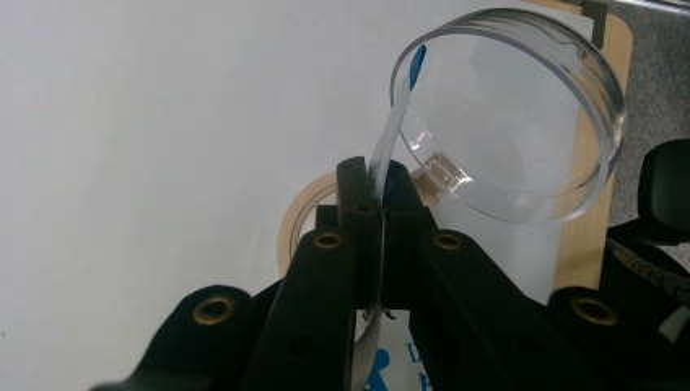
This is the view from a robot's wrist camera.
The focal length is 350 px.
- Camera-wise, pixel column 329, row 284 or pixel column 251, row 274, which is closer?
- pixel column 329, row 284
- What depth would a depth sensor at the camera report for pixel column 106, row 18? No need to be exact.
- 29 cm
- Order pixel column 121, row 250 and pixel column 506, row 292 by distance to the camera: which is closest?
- pixel column 506, row 292
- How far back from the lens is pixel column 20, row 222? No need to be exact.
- 26 cm
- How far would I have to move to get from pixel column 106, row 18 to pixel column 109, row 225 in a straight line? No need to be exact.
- 18 cm
